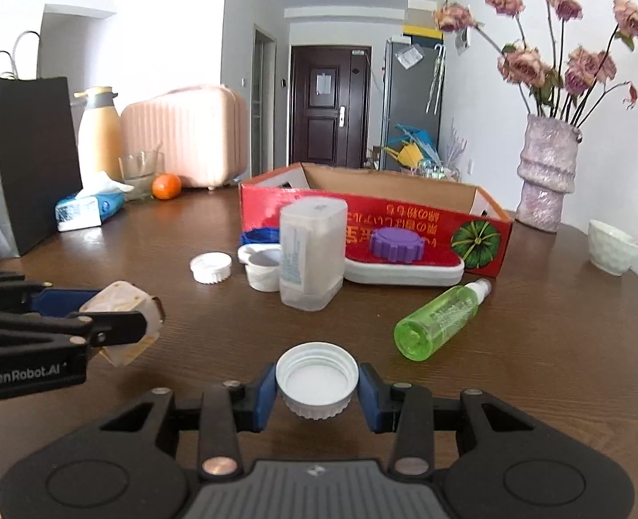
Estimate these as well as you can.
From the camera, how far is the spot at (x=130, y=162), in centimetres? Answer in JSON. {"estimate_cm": 61.3}
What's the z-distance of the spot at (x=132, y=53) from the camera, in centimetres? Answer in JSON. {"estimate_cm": 240.6}
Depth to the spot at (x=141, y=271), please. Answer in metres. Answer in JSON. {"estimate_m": 0.326}
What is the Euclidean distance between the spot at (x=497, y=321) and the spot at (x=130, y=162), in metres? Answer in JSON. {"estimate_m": 0.728}
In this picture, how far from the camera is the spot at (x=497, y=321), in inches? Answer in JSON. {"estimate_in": 10.2}
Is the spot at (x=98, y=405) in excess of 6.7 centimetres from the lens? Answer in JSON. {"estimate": true}
